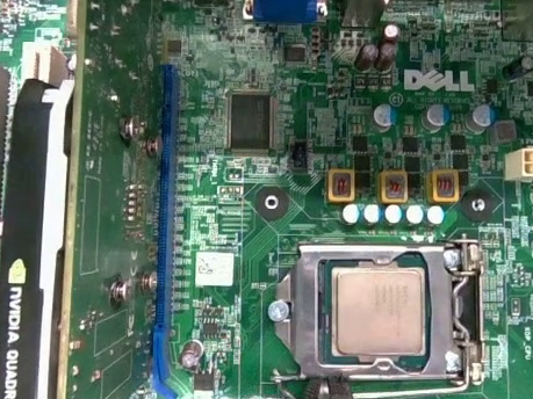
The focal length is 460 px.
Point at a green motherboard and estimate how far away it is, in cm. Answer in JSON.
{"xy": [308, 160], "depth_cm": 16.5}
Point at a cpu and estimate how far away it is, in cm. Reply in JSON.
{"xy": [377, 312], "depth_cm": 15.8}
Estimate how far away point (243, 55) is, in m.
0.17
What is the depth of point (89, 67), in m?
0.10
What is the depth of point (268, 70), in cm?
16.9
